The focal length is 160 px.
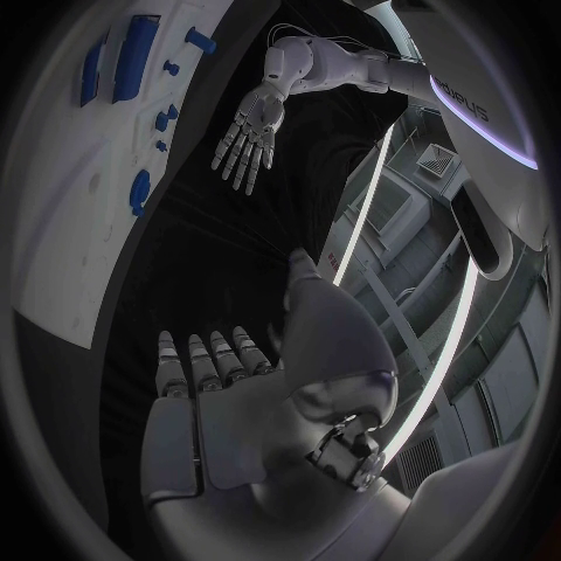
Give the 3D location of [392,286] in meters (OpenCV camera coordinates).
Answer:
(1.707, 0.086, 1.964)

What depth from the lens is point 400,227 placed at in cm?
183.4

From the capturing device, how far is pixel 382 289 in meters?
1.909

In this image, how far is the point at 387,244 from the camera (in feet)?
6.422

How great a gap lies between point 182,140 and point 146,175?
0.742ft

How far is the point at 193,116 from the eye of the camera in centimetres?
30.1

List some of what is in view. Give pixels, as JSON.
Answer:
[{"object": "board", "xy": [71, 257]}]

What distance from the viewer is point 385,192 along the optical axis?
6.705 feet

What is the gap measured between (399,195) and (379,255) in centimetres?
84.5

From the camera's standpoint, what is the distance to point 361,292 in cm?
222.1

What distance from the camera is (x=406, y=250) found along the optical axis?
1.897 metres

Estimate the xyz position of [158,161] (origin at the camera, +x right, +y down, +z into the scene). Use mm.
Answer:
(-247, -198, 240)

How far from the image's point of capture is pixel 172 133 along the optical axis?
0.772 ft
